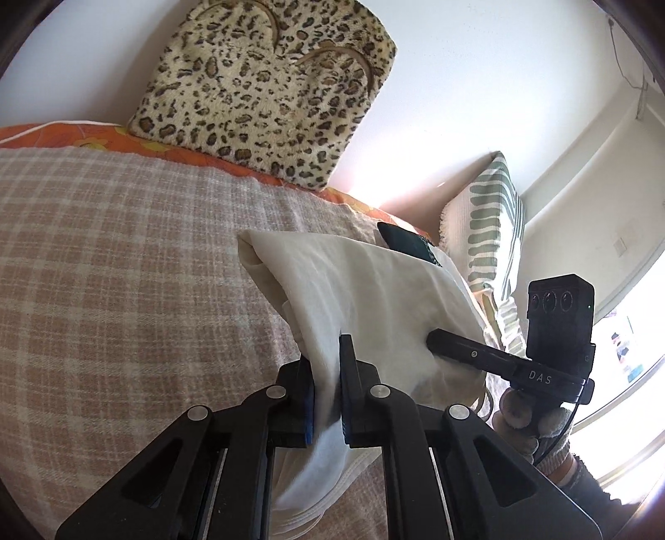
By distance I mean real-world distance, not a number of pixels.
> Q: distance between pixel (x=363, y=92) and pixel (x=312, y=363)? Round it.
Roughly 45 centimeters
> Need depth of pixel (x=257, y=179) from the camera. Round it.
Roughly 37 centimeters
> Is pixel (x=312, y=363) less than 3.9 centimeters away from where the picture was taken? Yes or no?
No
